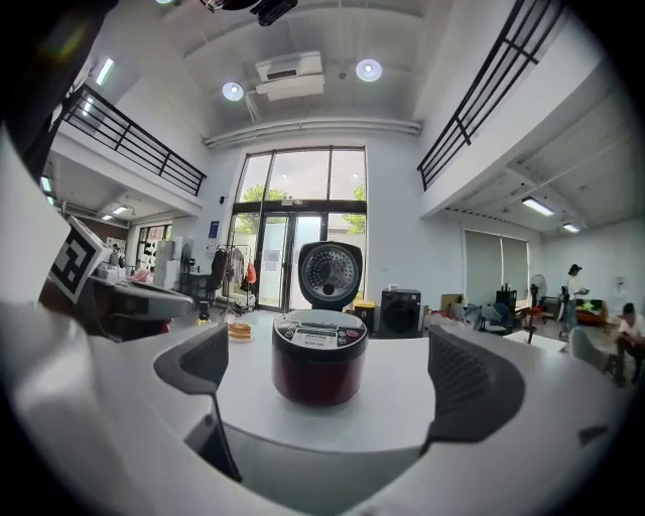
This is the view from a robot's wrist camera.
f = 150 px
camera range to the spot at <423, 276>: 2.83 m
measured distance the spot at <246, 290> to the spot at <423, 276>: 3.79 m
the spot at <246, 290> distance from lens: 3.01 m
